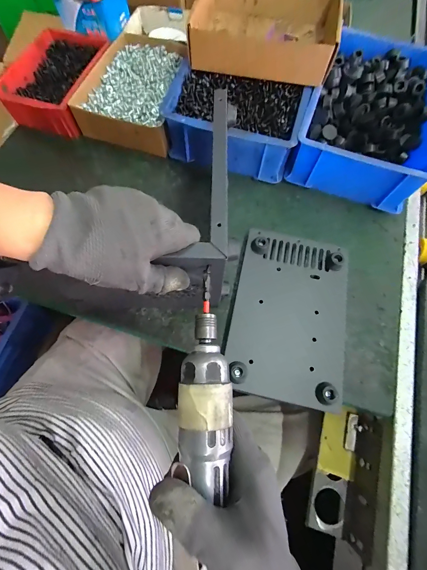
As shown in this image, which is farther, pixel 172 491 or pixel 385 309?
pixel 385 309

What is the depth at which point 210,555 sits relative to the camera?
141 mm

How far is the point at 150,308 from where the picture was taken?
1.174 feet

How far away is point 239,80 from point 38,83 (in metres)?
0.37

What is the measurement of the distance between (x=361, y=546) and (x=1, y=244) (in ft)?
1.61

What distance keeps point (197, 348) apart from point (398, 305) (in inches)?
13.08

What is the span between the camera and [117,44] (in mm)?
479

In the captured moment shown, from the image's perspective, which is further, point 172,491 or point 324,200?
point 324,200

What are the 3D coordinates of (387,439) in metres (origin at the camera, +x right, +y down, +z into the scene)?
(0.220, 0.196, 0.329)

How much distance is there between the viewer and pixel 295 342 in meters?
0.34

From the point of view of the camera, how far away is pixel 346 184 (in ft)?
1.37

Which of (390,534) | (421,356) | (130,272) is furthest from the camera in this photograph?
(421,356)

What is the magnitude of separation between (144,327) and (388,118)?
1.723 feet

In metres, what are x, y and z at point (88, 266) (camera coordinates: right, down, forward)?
(-0.090, -0.013, 0.187)

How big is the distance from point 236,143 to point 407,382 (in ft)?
1.32

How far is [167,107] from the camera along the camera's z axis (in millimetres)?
383

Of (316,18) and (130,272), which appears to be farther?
(316,18)

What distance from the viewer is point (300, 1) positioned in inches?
17.52

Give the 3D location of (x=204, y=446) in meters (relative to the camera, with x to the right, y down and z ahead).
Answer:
(-0.006, 0.110, 0.177)

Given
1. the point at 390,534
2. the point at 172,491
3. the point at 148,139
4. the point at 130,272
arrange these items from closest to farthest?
the point at 172,491
the point at 130,272
the point at 390,534
the point at 148,139

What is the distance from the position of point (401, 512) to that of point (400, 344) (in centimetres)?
19.3

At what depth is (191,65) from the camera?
411mm

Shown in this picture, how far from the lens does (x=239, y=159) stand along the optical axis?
0.41 metres
